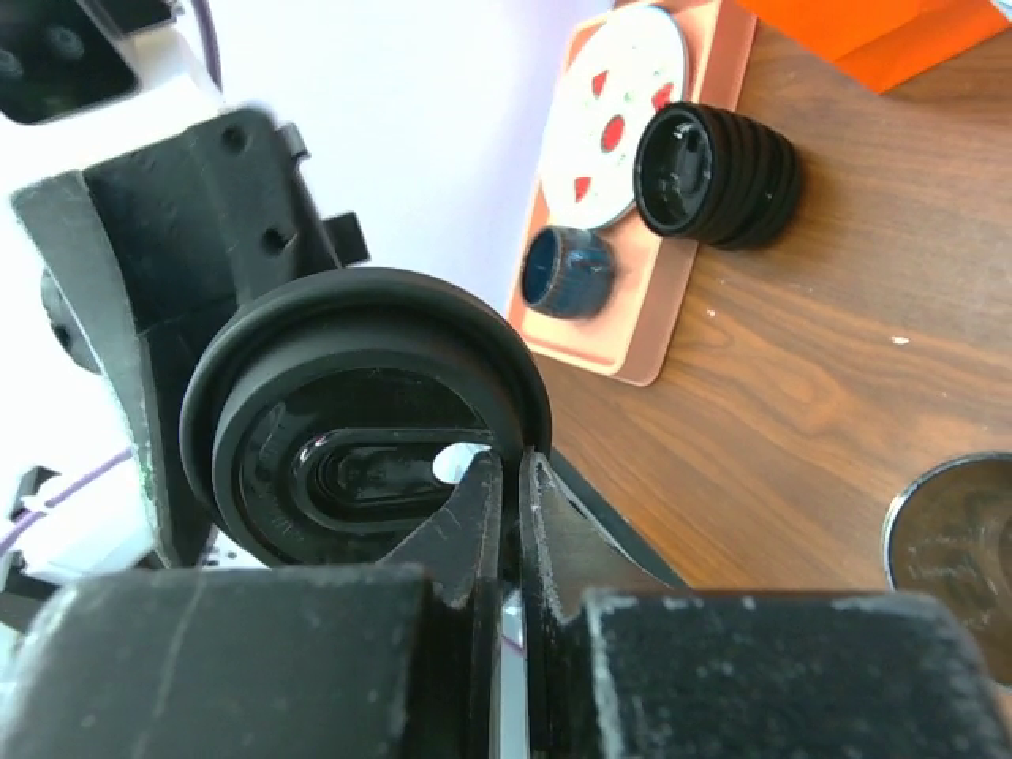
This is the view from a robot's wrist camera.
Operator: If the blue mug tows the ribbed black cup behind it, which way is the pair heading in the image, left or right? Answer in JSON.
Robot: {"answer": "left"}
Operator: As the camera sees it, on which side, right or left, is the blue mug free to be touched without a sideways swipe also catching the ribbed black cup? Answer in JSON.
Robot: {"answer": "left"}
